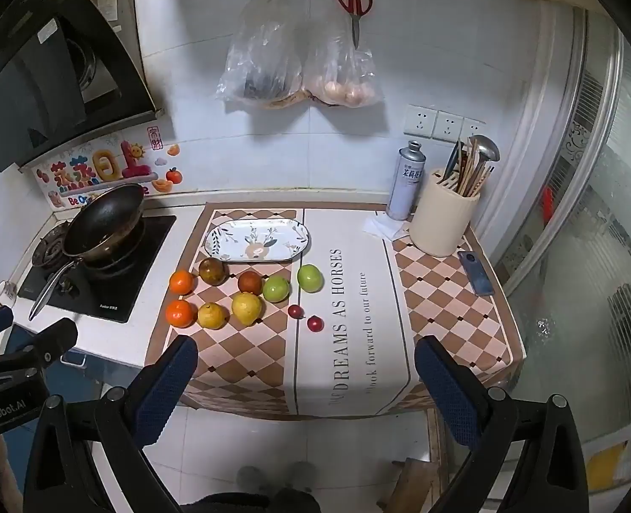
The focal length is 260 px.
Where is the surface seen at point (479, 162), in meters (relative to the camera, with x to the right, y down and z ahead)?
(0.390, -0.225, 0.503)

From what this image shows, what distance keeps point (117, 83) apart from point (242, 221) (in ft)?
1.724

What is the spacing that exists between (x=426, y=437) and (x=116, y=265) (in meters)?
1.417

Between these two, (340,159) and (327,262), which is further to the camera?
(340,159)

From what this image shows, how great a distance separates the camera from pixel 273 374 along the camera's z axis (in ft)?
1.479

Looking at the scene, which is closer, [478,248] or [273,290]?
[273,290]

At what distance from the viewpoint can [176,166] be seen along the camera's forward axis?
0.703 meters

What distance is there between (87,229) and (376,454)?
142.2cm

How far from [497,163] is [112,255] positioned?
1.137 m

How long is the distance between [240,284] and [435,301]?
45.2 cm

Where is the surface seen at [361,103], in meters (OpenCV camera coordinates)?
(0.104, -0.338, 0.503)

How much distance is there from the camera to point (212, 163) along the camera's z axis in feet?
2.319

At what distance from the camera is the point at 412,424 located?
0.989 metres

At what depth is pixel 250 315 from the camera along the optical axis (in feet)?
1.635

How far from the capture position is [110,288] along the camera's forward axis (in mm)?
553

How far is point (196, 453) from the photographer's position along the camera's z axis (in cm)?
84.8

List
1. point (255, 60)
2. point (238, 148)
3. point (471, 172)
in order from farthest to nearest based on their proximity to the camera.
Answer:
point (238, 148) → point (471, 172) → point (255, 60)

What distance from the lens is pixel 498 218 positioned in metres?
0.674

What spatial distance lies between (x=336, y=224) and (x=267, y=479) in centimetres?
107.6

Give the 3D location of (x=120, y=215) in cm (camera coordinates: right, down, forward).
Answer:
(-61.3, -13.3, 65.0)

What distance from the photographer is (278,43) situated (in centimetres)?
39.1

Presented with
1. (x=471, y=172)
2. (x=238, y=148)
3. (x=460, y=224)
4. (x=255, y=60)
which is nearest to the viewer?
(x=255, y=60)

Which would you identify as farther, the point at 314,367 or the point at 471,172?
the point at 471,172
